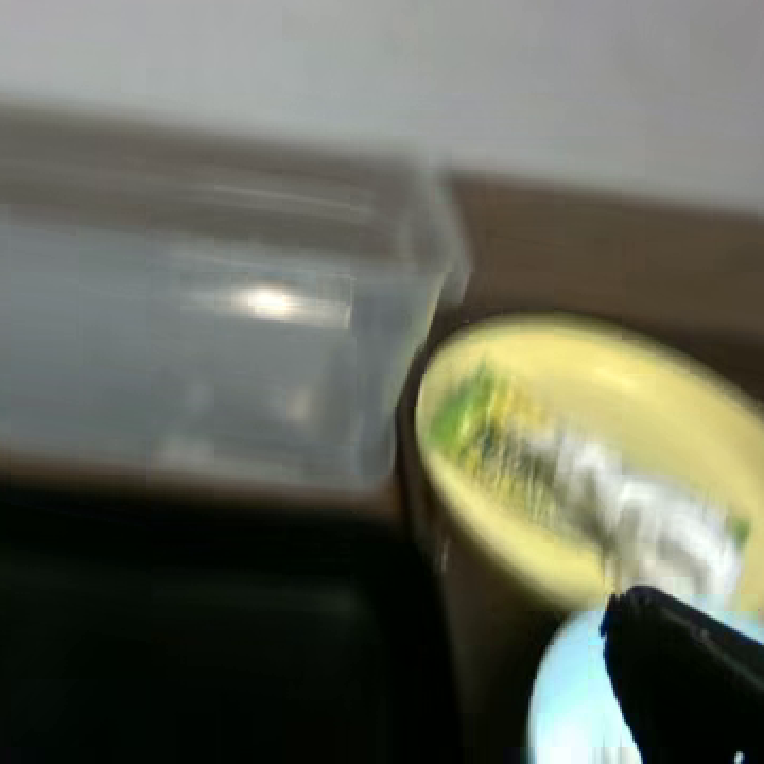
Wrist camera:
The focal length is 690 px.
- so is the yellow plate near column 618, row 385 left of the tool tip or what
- no
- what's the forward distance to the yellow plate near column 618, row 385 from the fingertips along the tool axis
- approximately 25.7 centimeters
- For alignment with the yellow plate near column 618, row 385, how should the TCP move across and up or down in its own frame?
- right by 17.6 centimeters; down by 8.9 centimeters
